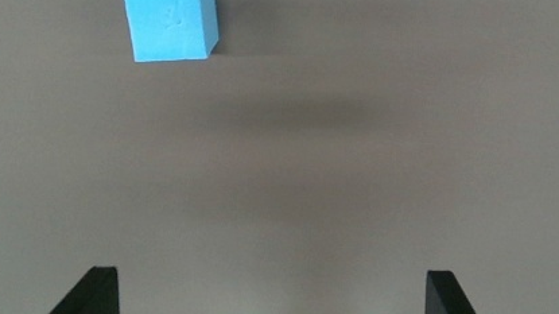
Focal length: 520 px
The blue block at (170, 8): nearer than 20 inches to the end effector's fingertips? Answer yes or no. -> Yes.
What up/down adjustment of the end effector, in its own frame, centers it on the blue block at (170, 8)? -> Up: 3.9 inches.
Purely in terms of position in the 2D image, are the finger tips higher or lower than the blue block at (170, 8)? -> Lower.
